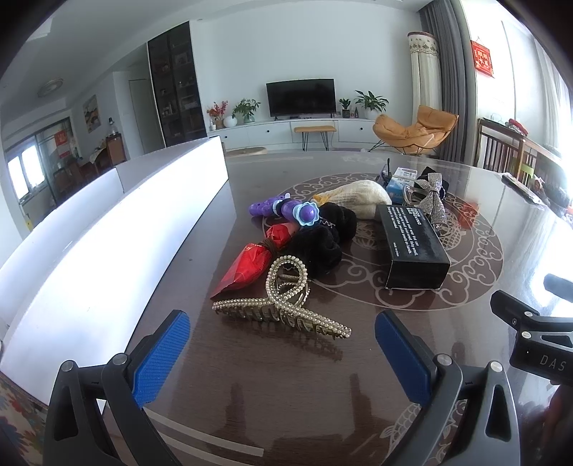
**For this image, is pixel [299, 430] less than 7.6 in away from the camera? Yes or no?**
Yes

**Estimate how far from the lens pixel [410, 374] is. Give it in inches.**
2.6 in

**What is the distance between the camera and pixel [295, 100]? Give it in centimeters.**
242.8 cm

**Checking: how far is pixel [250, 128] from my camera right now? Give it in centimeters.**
264.3 cm

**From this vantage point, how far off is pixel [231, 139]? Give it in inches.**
109.8 in

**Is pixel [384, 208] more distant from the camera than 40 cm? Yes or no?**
No

